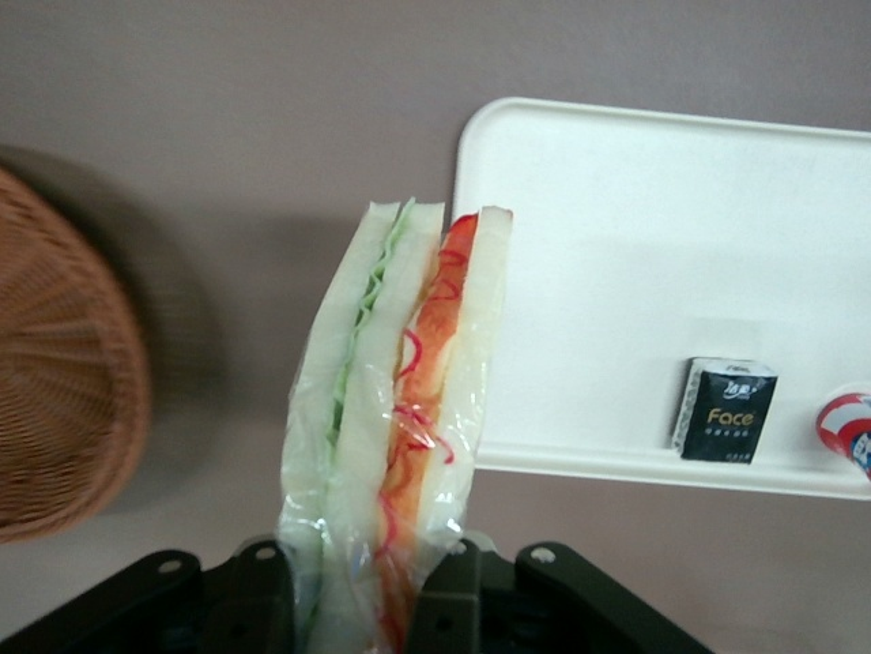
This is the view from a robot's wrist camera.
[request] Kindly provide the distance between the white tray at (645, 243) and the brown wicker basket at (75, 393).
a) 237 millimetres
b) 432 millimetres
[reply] b) 432 millimetres
